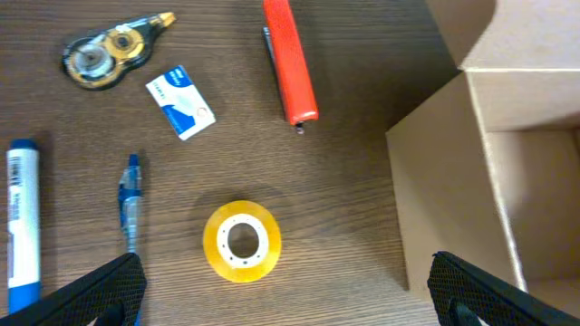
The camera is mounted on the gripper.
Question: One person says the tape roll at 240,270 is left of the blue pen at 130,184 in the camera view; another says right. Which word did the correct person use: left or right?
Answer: right

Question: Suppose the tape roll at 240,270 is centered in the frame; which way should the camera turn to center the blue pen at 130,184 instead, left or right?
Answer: left

